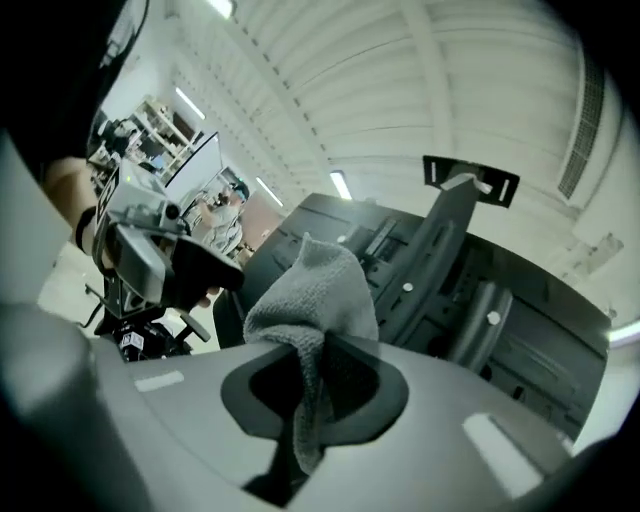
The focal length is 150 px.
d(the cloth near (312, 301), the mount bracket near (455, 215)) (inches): 11
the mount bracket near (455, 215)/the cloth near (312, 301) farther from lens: mount bracket
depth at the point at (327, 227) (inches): 20
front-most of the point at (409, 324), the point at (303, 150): point at (409, 324)
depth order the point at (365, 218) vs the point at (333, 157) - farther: point at (333, 157)
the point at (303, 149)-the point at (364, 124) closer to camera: point at (364, 124)
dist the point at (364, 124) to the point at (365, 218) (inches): 62
